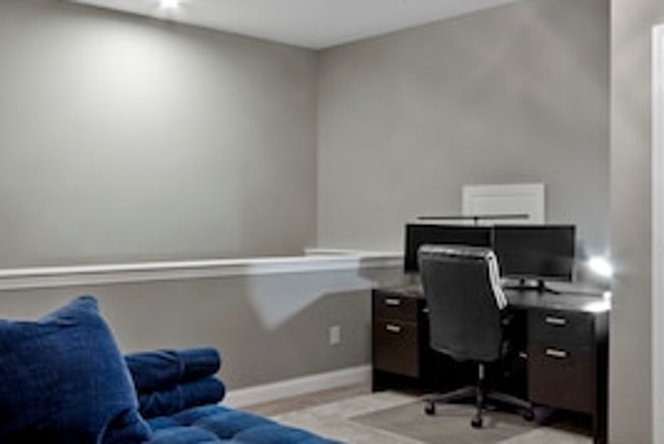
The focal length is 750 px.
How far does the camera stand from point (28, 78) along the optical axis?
476 cm

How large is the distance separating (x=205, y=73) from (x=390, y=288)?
6.92ft

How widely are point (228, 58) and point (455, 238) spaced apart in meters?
2.29

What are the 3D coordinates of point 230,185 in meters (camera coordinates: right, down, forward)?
(-0.77, -0.28, 5.84)

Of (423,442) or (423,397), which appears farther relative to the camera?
(423,397)

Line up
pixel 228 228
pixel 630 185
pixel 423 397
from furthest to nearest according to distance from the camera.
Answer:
pixel 228 228
pixel 423 397
pixel 630 185

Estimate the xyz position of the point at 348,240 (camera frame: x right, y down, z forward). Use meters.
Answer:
(0.14, 0.15, 6.16)

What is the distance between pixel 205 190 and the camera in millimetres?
5699

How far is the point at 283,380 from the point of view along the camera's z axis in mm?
4963

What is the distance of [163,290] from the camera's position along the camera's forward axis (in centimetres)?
445

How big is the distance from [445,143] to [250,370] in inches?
82.8

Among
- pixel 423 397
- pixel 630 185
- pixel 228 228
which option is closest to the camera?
pixel 630 185

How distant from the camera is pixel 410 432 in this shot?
4.10 metres

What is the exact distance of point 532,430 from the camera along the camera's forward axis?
4104 mm

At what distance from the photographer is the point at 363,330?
17.8 feet

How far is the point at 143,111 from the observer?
5.31 m

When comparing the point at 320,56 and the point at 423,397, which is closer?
the point at 423,397

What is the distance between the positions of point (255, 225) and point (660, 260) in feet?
11.1

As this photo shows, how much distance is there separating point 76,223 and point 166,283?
0.97 meters

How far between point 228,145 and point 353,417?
2408mm

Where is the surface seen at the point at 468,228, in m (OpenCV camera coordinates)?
(0.87, 0.04, 4.78)

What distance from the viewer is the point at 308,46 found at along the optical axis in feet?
20.6
